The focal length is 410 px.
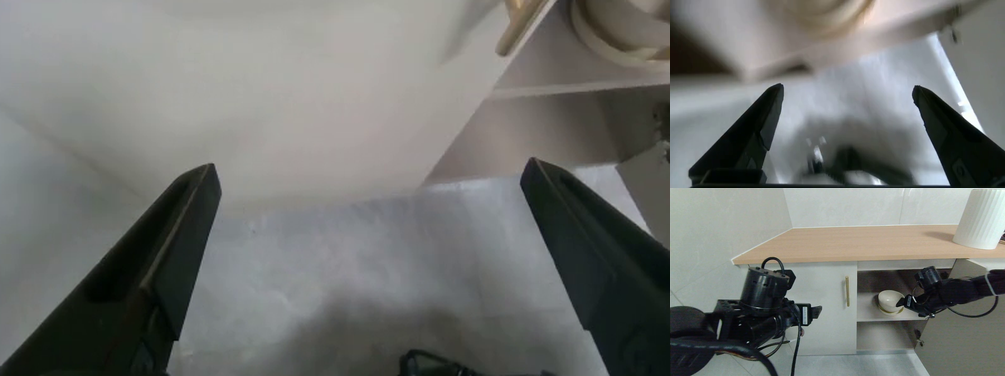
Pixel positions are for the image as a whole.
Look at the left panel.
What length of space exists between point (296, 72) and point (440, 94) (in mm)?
151

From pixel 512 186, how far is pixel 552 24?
0.46 m

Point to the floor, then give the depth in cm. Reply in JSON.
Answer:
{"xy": [357, 275], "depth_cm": 78.6}

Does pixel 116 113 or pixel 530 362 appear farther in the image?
pixel 530 362

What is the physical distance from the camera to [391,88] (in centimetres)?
39.0

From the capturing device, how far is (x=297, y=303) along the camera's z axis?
76.5 centimetres

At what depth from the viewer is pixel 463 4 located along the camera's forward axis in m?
0.29

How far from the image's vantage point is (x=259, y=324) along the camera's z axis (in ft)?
2.46

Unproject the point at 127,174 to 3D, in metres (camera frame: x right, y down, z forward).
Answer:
(-0.253, -0.017, 0.503)

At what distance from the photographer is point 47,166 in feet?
1.31

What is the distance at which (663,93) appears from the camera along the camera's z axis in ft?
2.12

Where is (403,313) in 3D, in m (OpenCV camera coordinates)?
(0.129, 0.236, 0.765)

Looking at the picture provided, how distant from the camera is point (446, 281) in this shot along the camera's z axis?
0.79 m

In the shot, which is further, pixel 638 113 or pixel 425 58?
pixel 638 113

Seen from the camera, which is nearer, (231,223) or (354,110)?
(354,110)

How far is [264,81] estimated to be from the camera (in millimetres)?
357

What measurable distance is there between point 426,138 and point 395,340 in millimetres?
414

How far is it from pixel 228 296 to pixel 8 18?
1.939 feet
